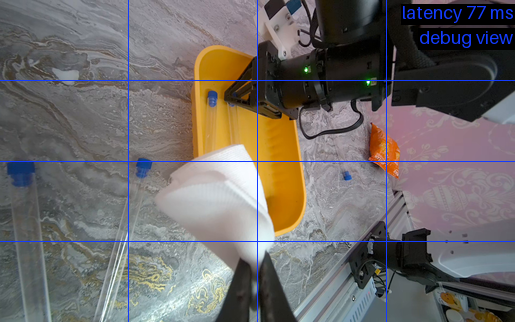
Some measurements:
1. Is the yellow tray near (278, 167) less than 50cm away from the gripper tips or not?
yes
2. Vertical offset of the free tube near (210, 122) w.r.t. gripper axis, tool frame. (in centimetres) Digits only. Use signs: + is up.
0.9
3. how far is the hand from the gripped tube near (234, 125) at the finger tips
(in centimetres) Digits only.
23.8
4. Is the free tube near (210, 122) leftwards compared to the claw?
yes
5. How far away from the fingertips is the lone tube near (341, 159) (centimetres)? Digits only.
44.4
